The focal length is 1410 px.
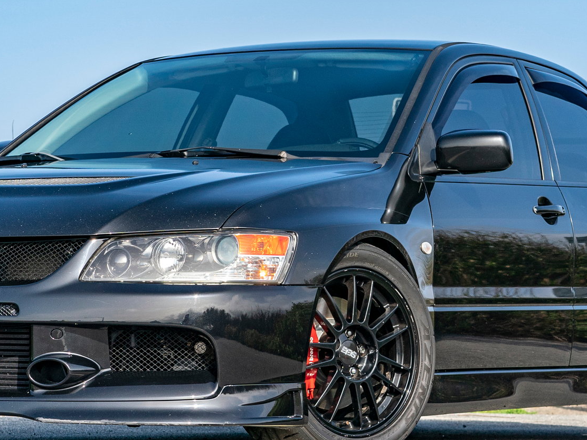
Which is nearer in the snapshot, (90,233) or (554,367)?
(90,233)

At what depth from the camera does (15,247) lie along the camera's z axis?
4.79 m

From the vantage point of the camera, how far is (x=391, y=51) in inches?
251

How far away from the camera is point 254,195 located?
4894 mm

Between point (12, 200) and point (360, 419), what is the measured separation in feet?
4.86

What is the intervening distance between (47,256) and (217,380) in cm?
71

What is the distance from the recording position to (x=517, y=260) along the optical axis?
19.7 feet

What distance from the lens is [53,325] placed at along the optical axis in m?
4.70

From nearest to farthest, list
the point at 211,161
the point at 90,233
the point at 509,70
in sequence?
the point at 90,233
the point at 211,161
the point at 509,70

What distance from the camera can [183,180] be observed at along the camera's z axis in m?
5.04

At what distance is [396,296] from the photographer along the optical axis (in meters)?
5.28

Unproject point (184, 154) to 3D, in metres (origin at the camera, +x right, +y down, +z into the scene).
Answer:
(-0.45, -0.27, 5.75)

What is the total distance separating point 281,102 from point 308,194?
116 cm

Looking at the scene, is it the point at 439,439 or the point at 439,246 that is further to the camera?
the point at 439,439

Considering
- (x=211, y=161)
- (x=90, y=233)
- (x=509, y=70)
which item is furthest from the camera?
(x=509, y=70)

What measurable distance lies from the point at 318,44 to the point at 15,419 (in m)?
3.01

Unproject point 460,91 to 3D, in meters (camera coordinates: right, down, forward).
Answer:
(0.73, -0.56, 6.19)

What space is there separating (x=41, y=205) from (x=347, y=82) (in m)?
1.73

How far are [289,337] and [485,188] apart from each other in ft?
5.06

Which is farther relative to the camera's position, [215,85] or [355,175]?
[215,85]

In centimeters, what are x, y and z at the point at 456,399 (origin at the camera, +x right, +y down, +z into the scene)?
(65, 72, 564)

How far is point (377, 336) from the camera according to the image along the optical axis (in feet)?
17.2

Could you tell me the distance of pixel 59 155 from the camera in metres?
6.29
